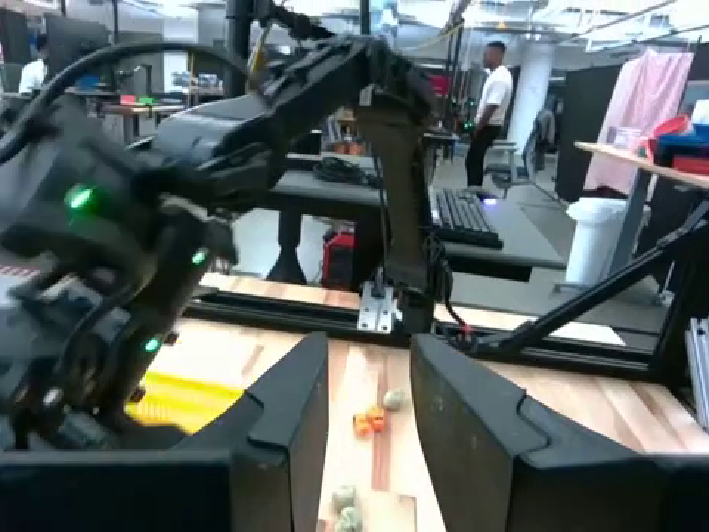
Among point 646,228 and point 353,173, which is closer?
point 353,173

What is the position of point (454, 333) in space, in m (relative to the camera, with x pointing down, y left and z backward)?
(0.101, -0.149, -0.730)

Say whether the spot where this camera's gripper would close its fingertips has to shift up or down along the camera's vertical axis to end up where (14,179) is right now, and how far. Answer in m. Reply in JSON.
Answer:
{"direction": "up", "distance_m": 0.060}

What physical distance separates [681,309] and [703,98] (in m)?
2.820

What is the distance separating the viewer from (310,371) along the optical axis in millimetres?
83

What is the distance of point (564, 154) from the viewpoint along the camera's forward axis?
15.829ft

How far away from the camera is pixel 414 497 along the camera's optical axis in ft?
1.474

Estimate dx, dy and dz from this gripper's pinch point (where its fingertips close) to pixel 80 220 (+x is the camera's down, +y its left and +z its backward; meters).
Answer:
(-0.042, 0.135, -0.110)

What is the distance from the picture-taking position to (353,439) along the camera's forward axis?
51.4 centimetres

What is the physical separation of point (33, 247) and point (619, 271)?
2.210 ft

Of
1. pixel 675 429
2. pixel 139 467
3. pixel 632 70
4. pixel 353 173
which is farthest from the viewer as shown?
pixel 632 70

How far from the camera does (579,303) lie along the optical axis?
669 millimetres

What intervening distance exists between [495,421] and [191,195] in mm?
233

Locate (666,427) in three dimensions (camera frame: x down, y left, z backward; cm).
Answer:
(19.9, -38.3, -60.2)

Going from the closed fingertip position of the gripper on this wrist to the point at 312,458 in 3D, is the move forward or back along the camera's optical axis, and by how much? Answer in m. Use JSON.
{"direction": "back", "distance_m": 0.034}

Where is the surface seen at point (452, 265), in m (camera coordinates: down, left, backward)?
(-0.001, -0.204, -1.014)

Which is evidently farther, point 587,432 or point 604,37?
point 604,37

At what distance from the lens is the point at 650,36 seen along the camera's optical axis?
4.572 meters

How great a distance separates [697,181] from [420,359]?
237.7 centimetres

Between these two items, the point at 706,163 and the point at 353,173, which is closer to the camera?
the point at 353,173

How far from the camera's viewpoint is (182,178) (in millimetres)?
261

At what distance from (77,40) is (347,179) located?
4110mm

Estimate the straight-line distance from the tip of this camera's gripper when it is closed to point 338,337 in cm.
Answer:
61.6

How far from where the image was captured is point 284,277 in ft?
9.747

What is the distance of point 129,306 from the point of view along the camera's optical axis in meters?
0.263

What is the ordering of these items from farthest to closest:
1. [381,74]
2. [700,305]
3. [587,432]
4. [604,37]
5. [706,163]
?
[604,37]
[706,163]
[700,305]
[381,74]
[587,432]

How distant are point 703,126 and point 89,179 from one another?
9.143 feet
